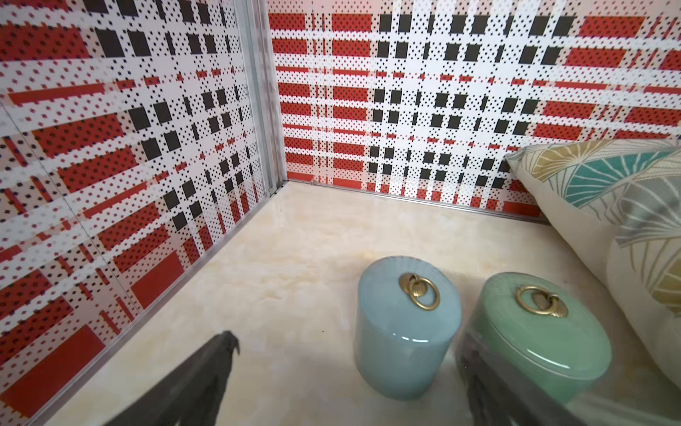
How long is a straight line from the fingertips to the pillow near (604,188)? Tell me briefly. The gap is 34.3 centimetres.
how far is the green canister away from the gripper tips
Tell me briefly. Looks like 14.7 centimetres.
